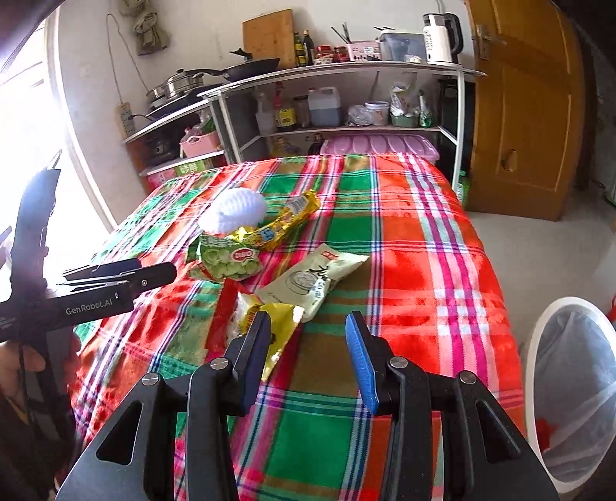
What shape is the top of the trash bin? Rounded, like an oval
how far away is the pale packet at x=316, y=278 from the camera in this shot 18.4 centimetres.
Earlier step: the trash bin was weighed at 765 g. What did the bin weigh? 765 g
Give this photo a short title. Snack wrappers on a plaid tablecloth
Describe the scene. A table with a colourful plaid cloth holds several snack packets and a white, rounded object. Behind it are metal shelves with kitchen items, including a pan and a kettle, next to a wooden door. Black gripper fingers reach in from the bottom, another gripper device is held at the left, and a lined bin stands at the right.
